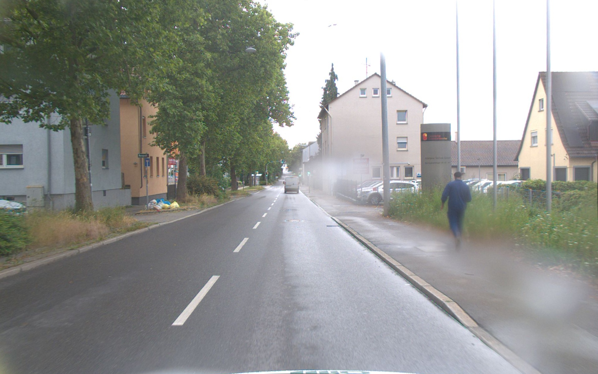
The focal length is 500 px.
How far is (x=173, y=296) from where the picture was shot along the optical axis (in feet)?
22.5

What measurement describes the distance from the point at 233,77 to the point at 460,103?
21296mm

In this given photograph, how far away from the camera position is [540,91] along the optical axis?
43.2 m

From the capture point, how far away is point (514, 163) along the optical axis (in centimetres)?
5752

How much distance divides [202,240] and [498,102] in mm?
9049

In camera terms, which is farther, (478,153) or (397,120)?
(478,153)

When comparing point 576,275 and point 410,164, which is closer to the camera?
point 576,275

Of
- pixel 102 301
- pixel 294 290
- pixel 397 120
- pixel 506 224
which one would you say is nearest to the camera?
pixel 102 301

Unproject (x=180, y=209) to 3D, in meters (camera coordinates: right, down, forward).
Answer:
(-6.67, 1.34, 27.16)

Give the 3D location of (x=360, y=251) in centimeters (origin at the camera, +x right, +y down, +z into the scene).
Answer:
(134, 151, 1181)

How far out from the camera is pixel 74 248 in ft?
35.8

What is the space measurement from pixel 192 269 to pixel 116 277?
1.37 metres

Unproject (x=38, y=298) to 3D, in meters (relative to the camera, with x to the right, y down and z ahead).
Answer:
(-3.62, 1.48, 6.86)

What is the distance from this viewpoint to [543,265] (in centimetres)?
861

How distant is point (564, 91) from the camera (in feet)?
137

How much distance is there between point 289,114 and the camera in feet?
195

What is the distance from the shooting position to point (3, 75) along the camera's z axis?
42.3ft

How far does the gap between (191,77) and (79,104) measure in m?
11.3

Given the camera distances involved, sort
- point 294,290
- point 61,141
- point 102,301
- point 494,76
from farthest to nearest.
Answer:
1. point 61,141
2. point 494,76
3. point 294,290
4. point 102,301

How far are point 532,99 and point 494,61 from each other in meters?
33.8

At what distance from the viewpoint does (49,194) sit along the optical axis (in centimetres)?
2547

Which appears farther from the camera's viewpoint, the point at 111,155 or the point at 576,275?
the point at 111,155

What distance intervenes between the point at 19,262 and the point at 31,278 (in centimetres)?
122
